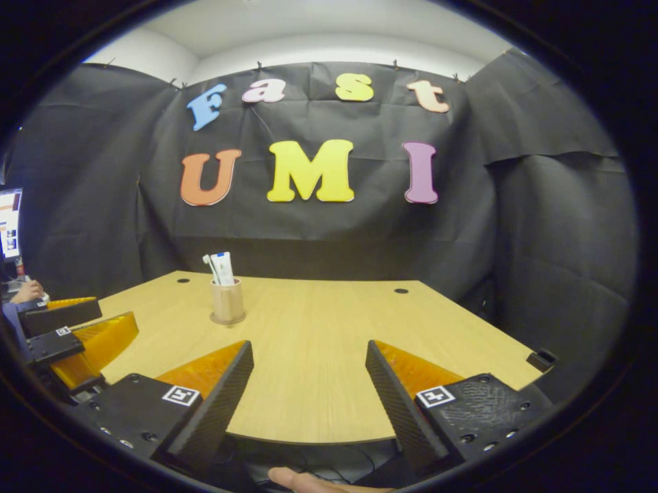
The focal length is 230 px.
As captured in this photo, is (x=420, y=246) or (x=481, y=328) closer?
(x=481, y=328)

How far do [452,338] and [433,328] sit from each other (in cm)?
6.2

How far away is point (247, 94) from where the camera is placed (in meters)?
0.81

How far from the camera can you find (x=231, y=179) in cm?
81.5

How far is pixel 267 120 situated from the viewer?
81.2 cm

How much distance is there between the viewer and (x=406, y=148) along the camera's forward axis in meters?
0.76

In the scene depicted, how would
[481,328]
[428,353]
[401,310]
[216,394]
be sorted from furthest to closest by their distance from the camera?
1. [401,310]
2. [481,328]
3. [428,353]
4. [216,394]

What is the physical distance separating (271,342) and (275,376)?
0.359 ft

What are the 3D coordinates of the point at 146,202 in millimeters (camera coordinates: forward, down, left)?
(732, -245, 837)

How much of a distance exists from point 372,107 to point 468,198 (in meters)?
0.61

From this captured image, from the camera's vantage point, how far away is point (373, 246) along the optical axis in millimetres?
804

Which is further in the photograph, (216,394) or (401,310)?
(401,310)

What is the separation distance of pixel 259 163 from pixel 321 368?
0.85 metres

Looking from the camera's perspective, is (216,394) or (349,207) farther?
(349,207)

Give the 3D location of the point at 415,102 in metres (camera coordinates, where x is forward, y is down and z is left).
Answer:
(0.762, -0.778, -0.432)

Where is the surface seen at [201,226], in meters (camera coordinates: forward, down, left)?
(0.807, -0.097, 0.530)

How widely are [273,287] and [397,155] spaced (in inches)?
28.72

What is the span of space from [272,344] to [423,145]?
0.92m

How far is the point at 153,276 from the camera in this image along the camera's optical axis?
2.412 ft

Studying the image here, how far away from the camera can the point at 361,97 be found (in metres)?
0.80

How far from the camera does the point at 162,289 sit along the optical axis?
1.860ft

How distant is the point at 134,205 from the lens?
2.178ft

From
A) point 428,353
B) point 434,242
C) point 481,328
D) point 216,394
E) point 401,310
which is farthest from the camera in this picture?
point 434,242
